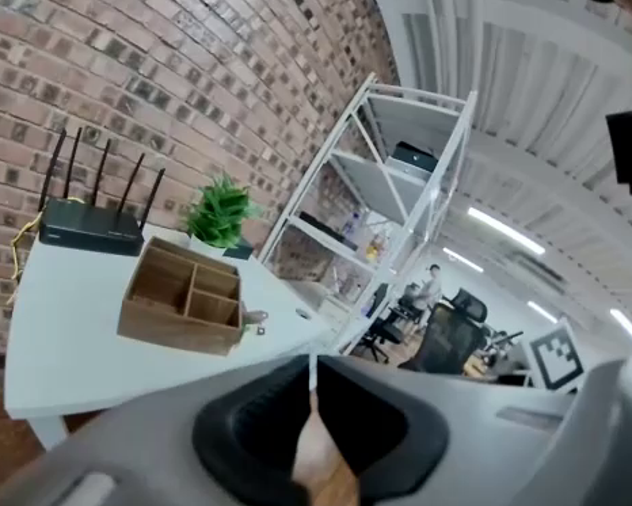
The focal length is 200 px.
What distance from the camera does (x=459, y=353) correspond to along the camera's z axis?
3.920 feet

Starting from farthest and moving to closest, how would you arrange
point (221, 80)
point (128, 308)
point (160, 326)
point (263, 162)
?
1. point (263, 162)
2. point (221, 80)
3. point (160, 326)
4. point (128, 308)

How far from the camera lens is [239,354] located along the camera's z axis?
0.360 metres

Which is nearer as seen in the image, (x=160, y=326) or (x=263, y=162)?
(x=160, y=326)

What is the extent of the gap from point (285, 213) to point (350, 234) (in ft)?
1.393

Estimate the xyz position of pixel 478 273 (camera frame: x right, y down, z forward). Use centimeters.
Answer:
(368.3, 44.8, 400.4)

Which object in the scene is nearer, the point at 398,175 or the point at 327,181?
the point at 398,175

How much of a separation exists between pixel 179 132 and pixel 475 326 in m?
1.946

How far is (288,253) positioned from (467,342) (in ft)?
4.610

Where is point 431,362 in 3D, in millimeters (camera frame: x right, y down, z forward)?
(798, 742, 1201)

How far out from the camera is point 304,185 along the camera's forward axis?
1.036 m

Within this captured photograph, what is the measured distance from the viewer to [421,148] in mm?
1204

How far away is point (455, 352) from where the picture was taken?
3.942 feet

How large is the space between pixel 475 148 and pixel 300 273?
228.1cm

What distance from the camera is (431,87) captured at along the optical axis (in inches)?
61.06

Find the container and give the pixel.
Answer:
(183, 299)

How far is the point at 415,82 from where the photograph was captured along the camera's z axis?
1.403m

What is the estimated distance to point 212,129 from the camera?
604 mm
